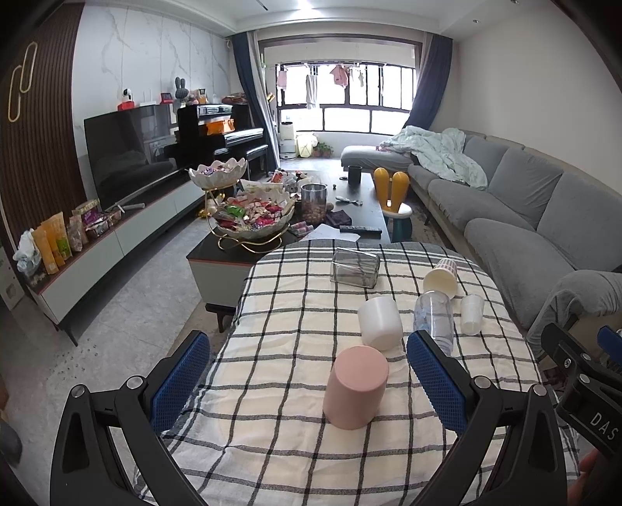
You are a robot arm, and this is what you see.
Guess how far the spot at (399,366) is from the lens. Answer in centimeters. 32.8 cm
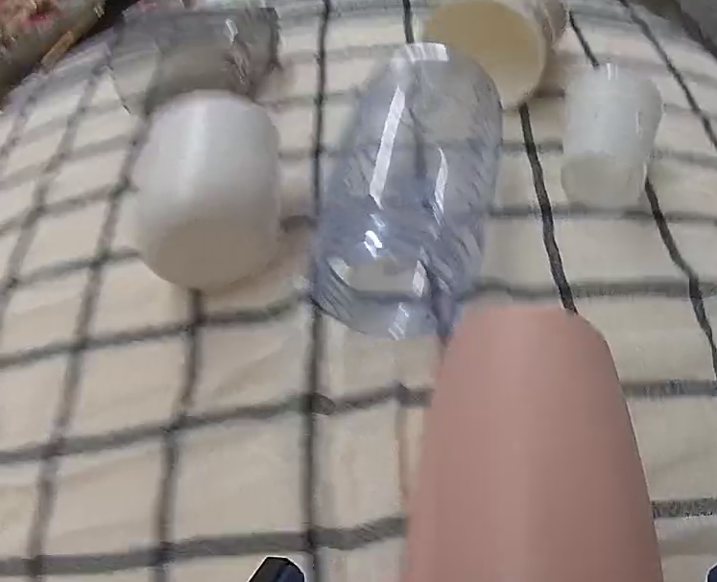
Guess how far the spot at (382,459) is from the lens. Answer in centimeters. 20.6 cm
